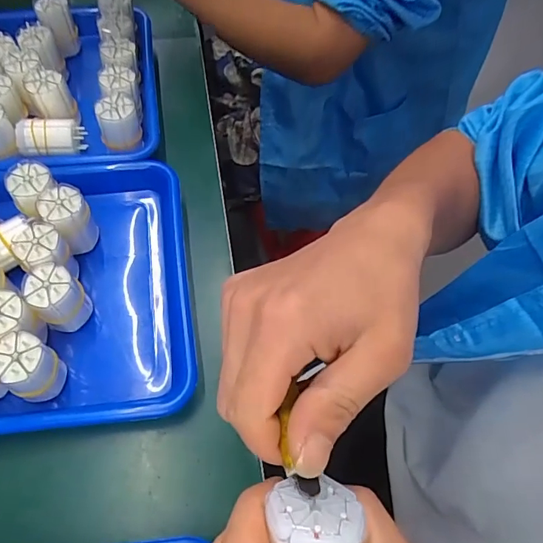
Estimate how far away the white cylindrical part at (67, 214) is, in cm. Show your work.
Opposite edges: (43, 191), (95, 246)
Real size ≈ 6.7 cm
Size in pixels = √((95 - 43)² + (246 - 191)²) = 76 px
Focal length ≈ 450 px
Distance from the camera = focal length × real size / size in pixels = 450 × 6.7 / 76 = 39.7 cm
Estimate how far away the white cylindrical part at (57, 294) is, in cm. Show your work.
Opposite edges: (30, 270), (84, 324)
Real size ≈ 6.2 cm
Size in pixels = √((84 - 30)² + (324 - 270)²) = 76 px
Distance from the camera = focal length × real size / size in pixels = 450 × 6.2 / 76 = 36.7 cm
